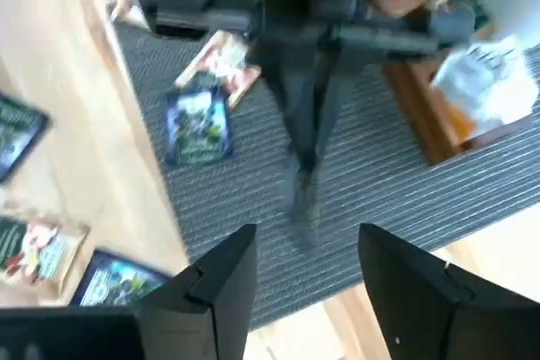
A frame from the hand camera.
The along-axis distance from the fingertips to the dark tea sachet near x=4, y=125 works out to 198 mm.
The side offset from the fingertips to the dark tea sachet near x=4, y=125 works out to 266 mm left.
